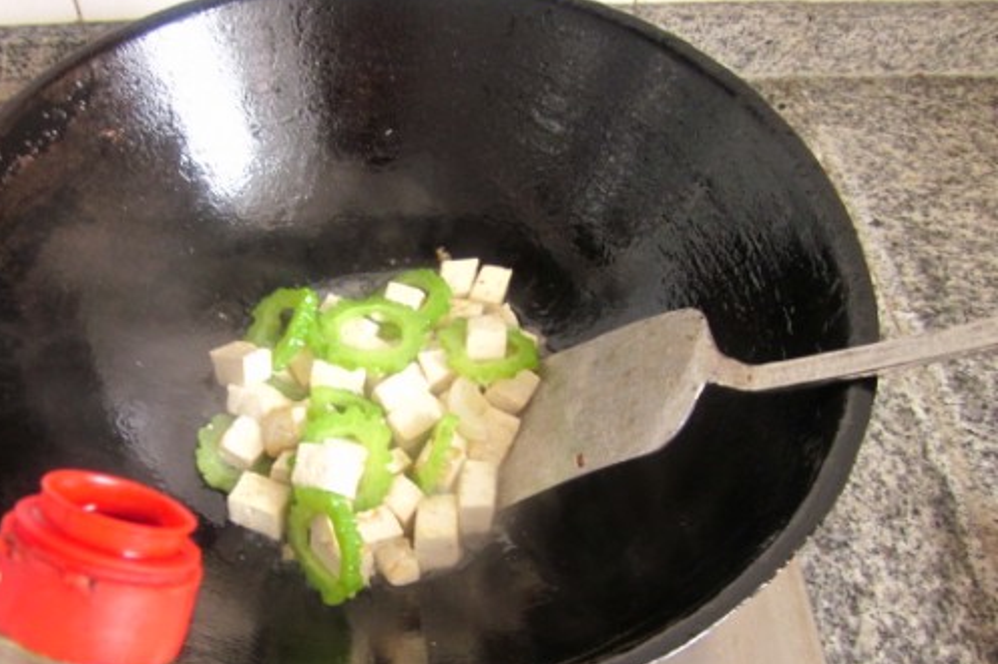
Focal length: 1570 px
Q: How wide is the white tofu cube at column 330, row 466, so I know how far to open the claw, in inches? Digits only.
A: 0.9
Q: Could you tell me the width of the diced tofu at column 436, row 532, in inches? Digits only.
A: 0.6
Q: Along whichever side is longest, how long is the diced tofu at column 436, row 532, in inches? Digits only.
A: 0.9
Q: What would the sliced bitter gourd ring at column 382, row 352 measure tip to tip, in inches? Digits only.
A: 1.5
